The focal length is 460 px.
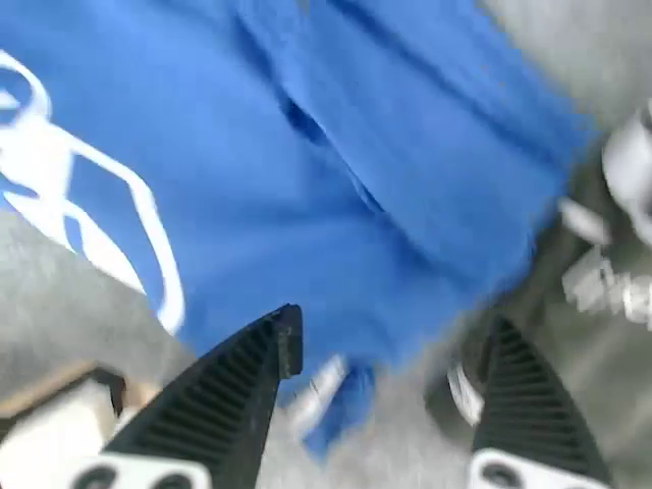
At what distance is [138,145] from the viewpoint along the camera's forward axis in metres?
0.174

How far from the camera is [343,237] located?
0.190 meters

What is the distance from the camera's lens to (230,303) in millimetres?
200

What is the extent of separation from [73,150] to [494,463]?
0.571 feet

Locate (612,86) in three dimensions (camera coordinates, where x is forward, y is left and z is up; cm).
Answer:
(17.1, -10.3, 5.9)

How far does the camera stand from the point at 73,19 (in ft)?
0.516

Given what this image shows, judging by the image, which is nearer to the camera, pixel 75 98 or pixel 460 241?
pixel 75 98

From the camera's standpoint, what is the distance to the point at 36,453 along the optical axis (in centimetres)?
20.4

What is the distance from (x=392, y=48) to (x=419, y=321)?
114mm

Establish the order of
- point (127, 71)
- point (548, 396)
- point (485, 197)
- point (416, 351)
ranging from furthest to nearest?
point (416, 351)
point (485, 197)
point (127, 71)
point (548, 396)

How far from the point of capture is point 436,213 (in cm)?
18.7

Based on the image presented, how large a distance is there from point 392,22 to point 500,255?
10.2 cm

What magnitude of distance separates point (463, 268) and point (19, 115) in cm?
18.2

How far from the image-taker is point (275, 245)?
7.49 inches

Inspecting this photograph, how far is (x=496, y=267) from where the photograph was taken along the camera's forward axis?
0.197 metres

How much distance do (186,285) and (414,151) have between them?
0.109 meters

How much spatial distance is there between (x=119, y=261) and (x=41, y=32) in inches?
3.45

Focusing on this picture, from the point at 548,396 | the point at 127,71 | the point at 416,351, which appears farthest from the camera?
the point at 416,351

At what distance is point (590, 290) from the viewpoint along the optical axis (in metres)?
0.178

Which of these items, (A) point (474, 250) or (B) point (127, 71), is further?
(A) point (474, 250)

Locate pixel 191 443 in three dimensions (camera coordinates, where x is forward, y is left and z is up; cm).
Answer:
(8.2, 2.6, -3.5)

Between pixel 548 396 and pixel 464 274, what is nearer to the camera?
pixel 548 396

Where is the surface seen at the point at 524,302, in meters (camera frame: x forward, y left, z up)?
(0.190, -0.077, -0.024)
